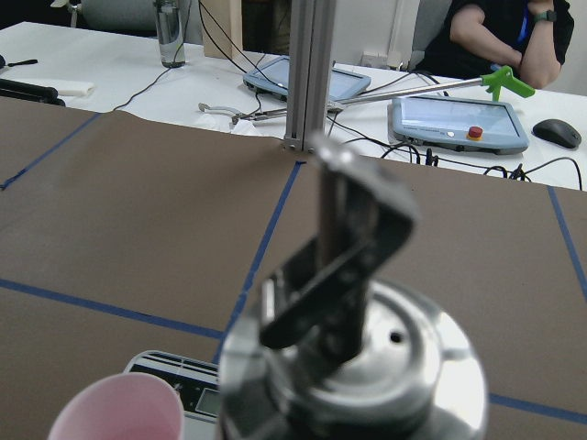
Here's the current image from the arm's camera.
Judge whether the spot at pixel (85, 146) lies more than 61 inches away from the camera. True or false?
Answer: False
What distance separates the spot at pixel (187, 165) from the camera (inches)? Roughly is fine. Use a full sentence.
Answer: The spot at pixel (187, 165) appears at a camera distance of 27 inches.
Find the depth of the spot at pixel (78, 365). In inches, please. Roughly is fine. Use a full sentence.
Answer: The distance from the camera to the spot at pixel (78, 365) is 16 inches.
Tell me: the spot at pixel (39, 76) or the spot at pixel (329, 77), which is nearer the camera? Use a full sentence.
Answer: When the spot at pixel (39, 76) and the spot at pixel (329, 77) are compared by distance to the camera, the closer is the spot at pixel (329, 77).
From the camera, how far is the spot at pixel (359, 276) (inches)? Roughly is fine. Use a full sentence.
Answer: In camera coordinates, the spot at pixel (359, 276) has a depth of 6 inches.
